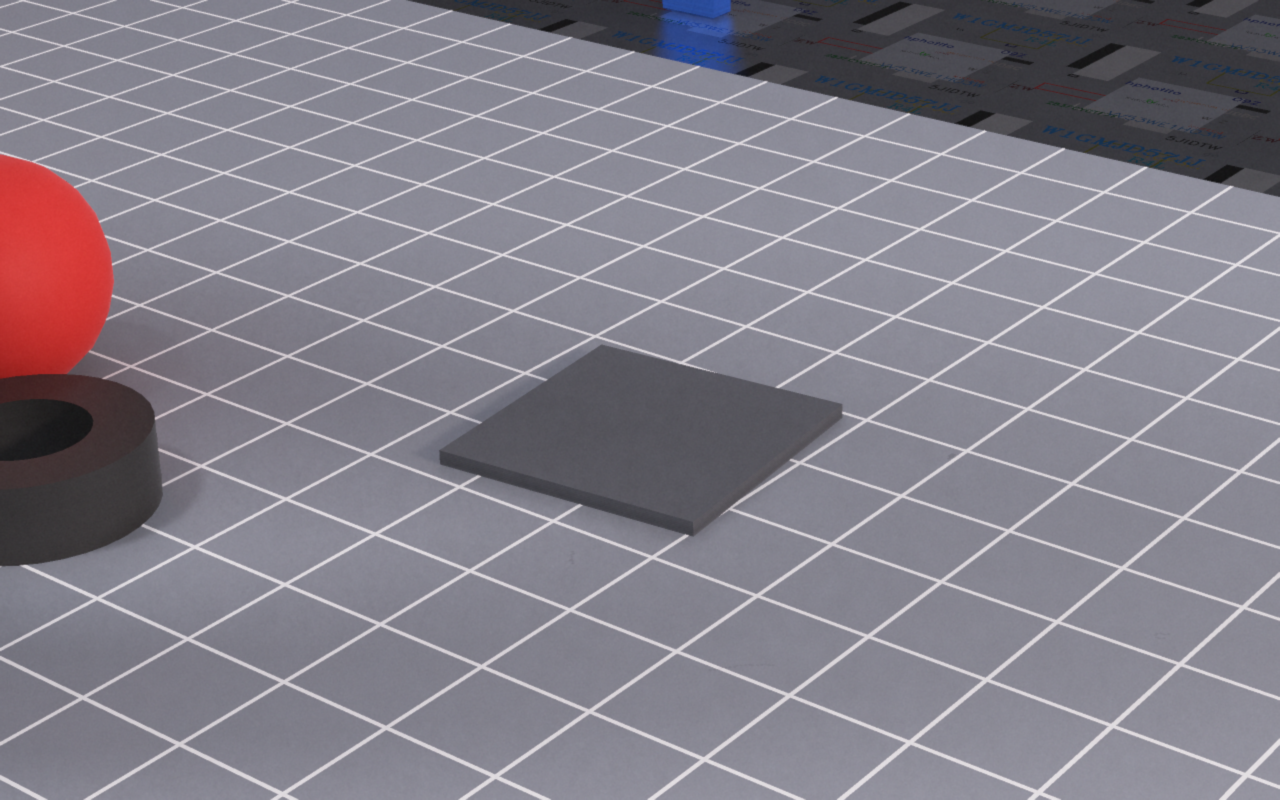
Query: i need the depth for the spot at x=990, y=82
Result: approx. 309 cm
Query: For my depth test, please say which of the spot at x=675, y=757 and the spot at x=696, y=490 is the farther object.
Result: the spot at x=696, y=490
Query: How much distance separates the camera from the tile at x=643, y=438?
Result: approx. 60 cm
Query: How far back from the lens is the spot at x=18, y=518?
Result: approx. 55 cm
